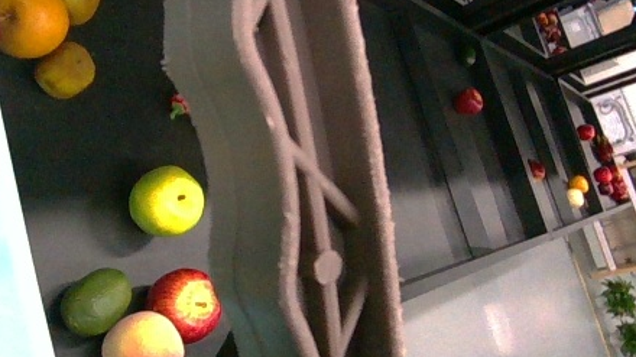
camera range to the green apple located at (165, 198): 625 millimeters
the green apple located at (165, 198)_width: 78 millimeters
